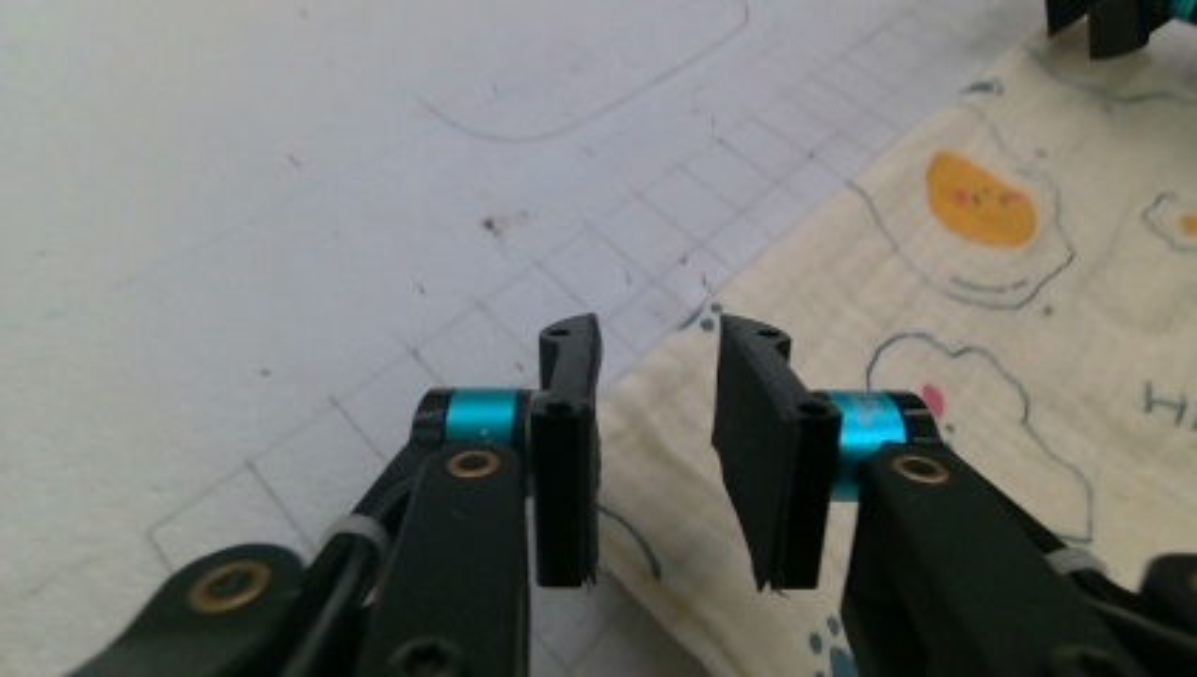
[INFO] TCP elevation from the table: 2.7 centimeters
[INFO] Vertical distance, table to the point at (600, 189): 0.0 centimeters
